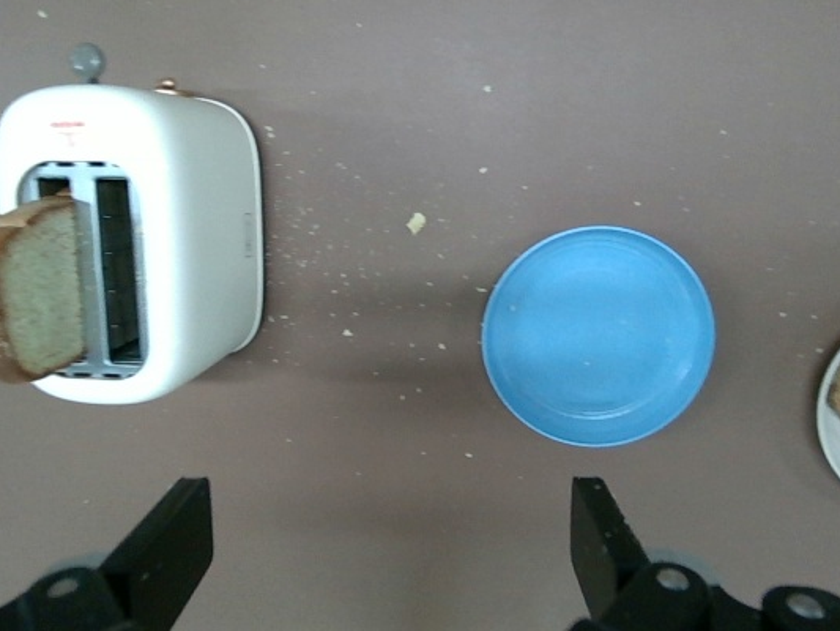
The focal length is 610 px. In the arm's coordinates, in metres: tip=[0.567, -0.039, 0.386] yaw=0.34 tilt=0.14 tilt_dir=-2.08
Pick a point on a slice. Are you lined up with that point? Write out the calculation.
Slice: at (22, 306)
Going straight down, the gripper lands at: (466, 249)
Error right in the picture ~ -0.252 m
Error up in the picture ~ 0.004 m
Picture right, in the arm's axes = (cos(yaw), sin(yaw)) = (cos(0.34), sin(0.34)) = (0.943, 0.333)
Picture up, in the arm's axes = (-sin(yaw), cos(yaw)) = (-0.333, 0.943)
Move = error right * picture right + error up * picture up = -0.252 * (0.943, 0.333) + 0.004 * (-0.333, 0.943) = (-0.239, -0.080) m
Target = tip + move = (0.567, -0.039) + (-0.239, -0.080) = (0.328, -0.119) m
Distance to move = sqrt((-0.239)**2 + (-0.080)**2) = 0.252 m
Lined up (within 0.02 m)? 0.252 >= 0.02, so no
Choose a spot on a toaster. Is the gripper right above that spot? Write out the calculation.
Toaster: at (155, 164)
Going straight down, the gripper lands at: (466, 249)
Error right in the picture ~ -0.194 m
Error up in the picture ~ 0.085 m
Picture right, in the arm's axes = (cos(yaw), sin(yaw)) = (cos(0.34), sin(0.34)) = (0.943, 0.333)
Picture up, in the arm's axes = (-sin(yaw), cos(yaw)) = (-0.333, 0.943)
Move = error right * picture right + error up * picture up = -0.194 * (0.943, 0.333) + 0.085 * (-0.333, 0.943) = (-0.211, 0.016) m
Target = tip + move = (0.567, -0.039) + (-0.211, 0.016) = (0.356, -0.023) m
Distance to move = sqrt((-0.211)**2 + 0.016**2) = 0.212 m
Lined up (within 0.02 m)? 0.212 >= 0.02, so no
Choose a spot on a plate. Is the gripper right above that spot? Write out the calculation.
Plate: at (601, 319)
Going straight down, the gripper lands at: (466, 249)
Error right in the picture ~ 0.120 m
Error up in the picture ~ -0.063 m
Picture right, in the arm's axes = (cos(yaw), sin(yaw)) = (cos(0.34), sin(0.34)) = (0.943, 0.333)
Picture up, in the arm's axes = (-sin(yaw), cos(yaw)) = (-0.333, 0.943)
Move = error right * picture right + error up * picture up = 0.120 * (0.943, 0.333) + (-0.063) * (-0.333, 0.943) = (0.134, -0.019) m
Target = tip + move = (0.567, -0.039) + (0.134, -0.019) = (0.701, -0.058) m
Distance to move = sqrt(0.134**2 + (-0.019)**2) = 0.135 m
Lined up (within 0.02 m)? 0.135 >= 0.02, so no
